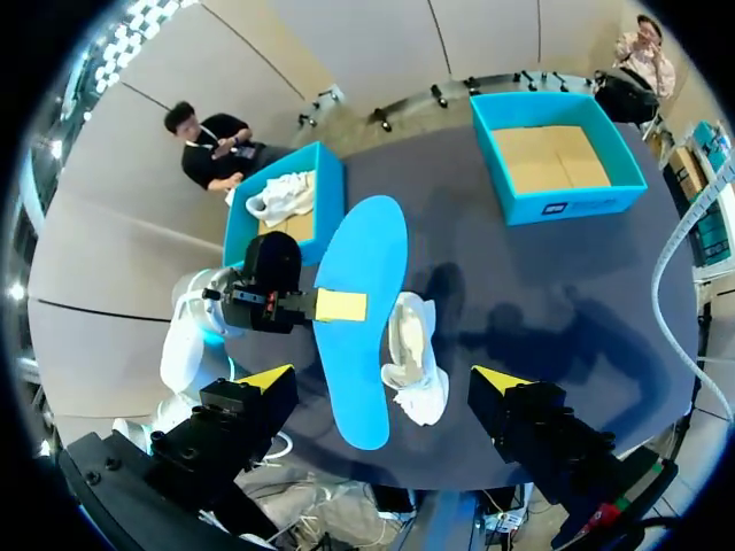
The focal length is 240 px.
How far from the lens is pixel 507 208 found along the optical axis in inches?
17.91

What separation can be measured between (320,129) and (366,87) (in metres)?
0.742

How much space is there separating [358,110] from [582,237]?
5.691ft

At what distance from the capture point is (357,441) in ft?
0.711

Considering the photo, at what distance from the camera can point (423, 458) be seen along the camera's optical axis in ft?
1.555

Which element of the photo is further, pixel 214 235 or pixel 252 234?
pixel 214 235

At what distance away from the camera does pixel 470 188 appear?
53.8 cm

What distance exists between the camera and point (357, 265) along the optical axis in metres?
0.214

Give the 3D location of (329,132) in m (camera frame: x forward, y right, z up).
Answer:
(1.810, -0.485, 1.325)

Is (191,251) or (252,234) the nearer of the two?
(252,234)

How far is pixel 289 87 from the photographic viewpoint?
5.230ft

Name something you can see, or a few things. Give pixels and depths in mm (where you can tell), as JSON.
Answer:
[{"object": "shoe", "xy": [414, 357]}, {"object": "insole", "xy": [373, 253], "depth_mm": 212}]

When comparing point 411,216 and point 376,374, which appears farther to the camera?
point 411,216

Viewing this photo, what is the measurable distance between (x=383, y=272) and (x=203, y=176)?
167.5 centimetres

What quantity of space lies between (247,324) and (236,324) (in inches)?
1.11

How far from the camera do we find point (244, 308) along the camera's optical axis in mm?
216

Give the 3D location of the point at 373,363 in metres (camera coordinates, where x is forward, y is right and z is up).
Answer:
(0.194, -0.008, -0.068)

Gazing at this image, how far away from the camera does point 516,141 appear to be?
0.499 metres
